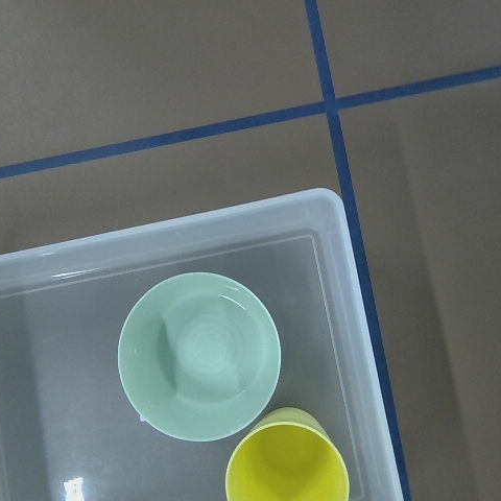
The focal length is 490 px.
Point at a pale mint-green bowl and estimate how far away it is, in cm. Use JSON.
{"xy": [199, 355], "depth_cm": 38.8}
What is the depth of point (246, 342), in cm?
38.5
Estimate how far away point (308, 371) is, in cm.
38.5
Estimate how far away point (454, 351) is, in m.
0.38
